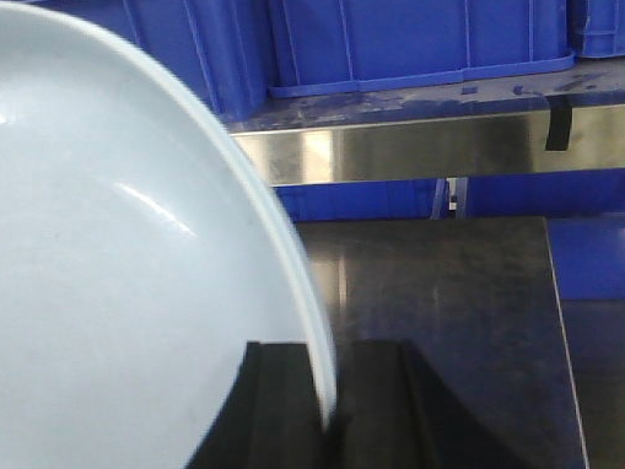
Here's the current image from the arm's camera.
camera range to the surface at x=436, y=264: 54.2 centimetres
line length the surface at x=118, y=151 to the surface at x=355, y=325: 36.2 centimetres
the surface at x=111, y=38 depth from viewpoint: 12.9 centimetres
